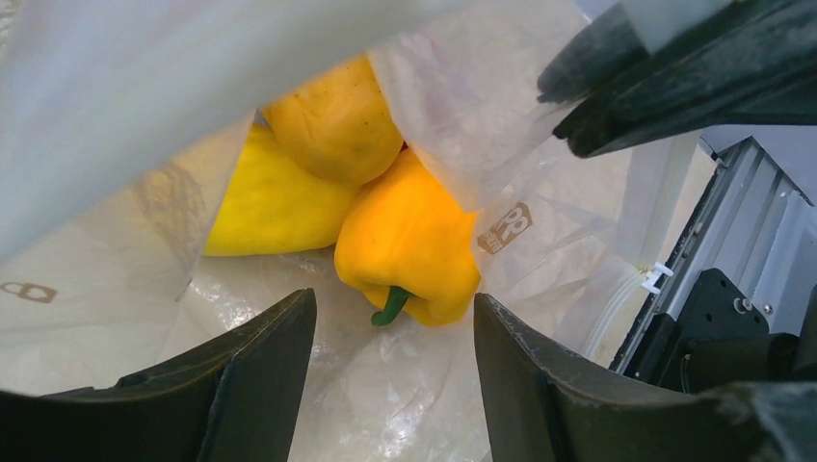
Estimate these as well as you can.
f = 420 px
**Question:** For a person standing where the camera is and facing the same way, which hand, left or right, is nearer to the yellow fruit at column 284, row 207?
**Answer:** left

**Question:** Without any mirroring error, which side of the gripper does the yellow fruit at column 284, row 207 show up on in the camera image, right or left?
**Answer:** left

